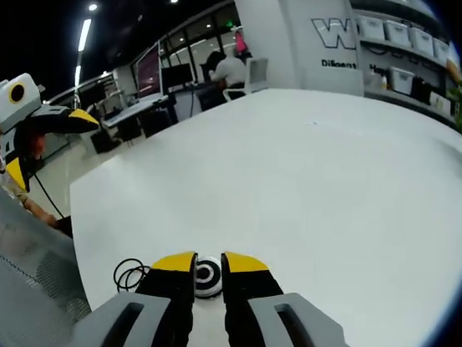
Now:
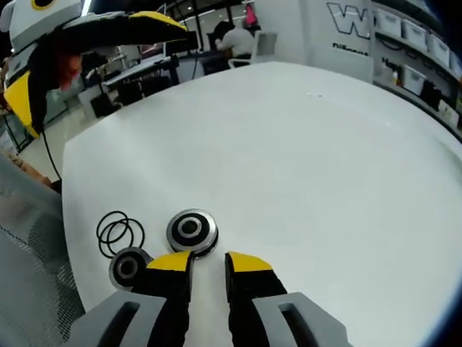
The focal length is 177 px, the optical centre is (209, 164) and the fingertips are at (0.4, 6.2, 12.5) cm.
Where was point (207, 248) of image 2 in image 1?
[218, 291]
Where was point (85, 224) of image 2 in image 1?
[97, 262]
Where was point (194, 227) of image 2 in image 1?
[207, 273]
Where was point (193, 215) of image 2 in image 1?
[206, 262]
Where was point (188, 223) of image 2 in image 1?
[202, 270]
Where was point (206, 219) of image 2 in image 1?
[217, 265]
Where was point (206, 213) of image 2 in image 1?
[217, 260]
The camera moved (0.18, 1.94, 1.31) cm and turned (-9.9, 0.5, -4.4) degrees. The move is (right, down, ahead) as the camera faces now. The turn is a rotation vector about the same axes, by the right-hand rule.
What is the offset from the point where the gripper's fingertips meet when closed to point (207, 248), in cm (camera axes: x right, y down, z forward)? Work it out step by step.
Match in image 1: (218, 291)
Lens distortion: too large to triangulate
Estimated depth ≈ 12.5 cm
Right of the camera ≈ -0.2 cm
Down from the camera ≈ 6.4 cm
Offset = (right, down, depth) - fingertips = (-0.2, 6.4, 12.5) - (0.4, 6.2, 12.5) = (-0.6, 0.2, 0.0) cm
Between the fingers? yes
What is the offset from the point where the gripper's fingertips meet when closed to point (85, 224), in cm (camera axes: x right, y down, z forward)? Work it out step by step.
Match in image 1: (97, 262)
Lens distortion: too large to triangulate
Estimated depth ≈ 17.0 cm
Right of the camera ≈ -15.3 cm
Down from the camera ≈ 7.4 cm
Offset = (right, down, depth) - fingertips = (-15.3, 7.4, 17.0) - (0.4, 6.2, 12.5) = (-15.7, 1.2, 4.5) cm
Between the fingers? no
